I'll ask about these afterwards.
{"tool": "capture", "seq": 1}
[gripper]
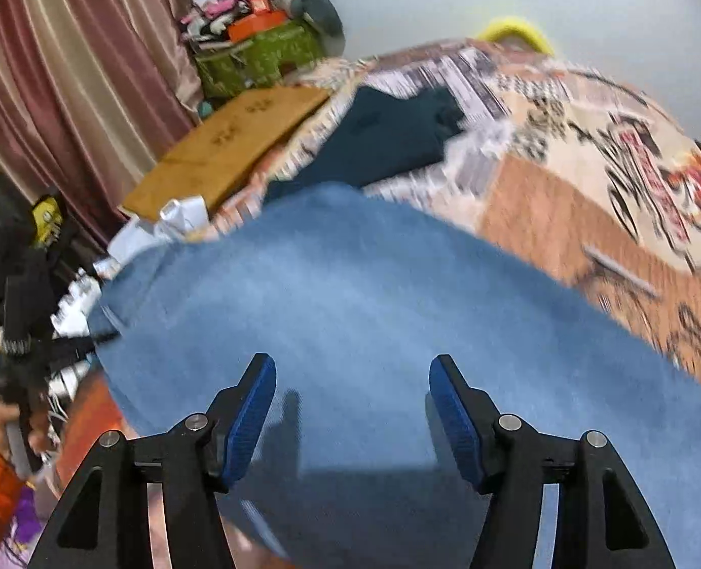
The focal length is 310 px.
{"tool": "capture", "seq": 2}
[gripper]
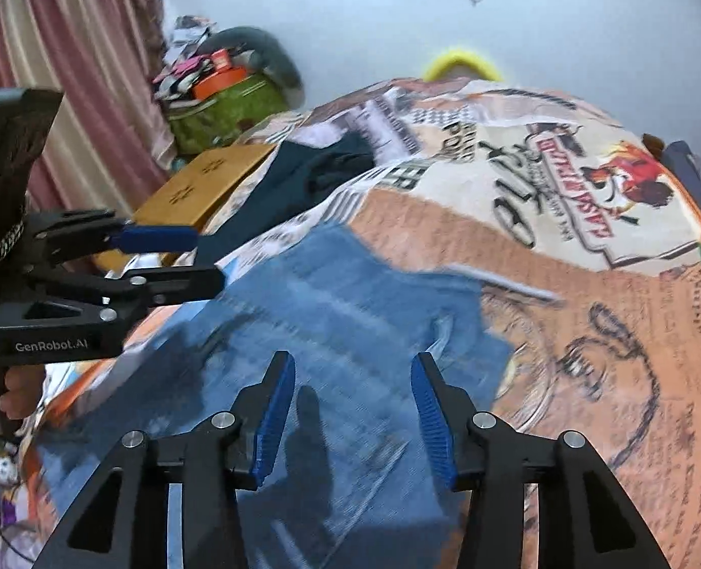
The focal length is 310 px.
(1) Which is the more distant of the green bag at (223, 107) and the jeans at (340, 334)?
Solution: The green bag.
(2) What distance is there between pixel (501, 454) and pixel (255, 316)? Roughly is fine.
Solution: Approximately 156 mm.
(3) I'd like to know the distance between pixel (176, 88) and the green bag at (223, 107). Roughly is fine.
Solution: Approximately 340 mm.
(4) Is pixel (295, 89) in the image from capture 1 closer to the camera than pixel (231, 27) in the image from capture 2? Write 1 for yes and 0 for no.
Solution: 1
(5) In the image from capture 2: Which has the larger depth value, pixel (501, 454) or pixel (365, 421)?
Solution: Pixel (365, 421).
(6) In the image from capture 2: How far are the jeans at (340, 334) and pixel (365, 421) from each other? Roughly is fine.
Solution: Approximately 54 mm.
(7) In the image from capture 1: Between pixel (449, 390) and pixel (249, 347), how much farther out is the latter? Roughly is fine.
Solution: Approximately 79 mm.
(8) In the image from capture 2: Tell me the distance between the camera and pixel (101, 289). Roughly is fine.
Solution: Approximately 97 mm.
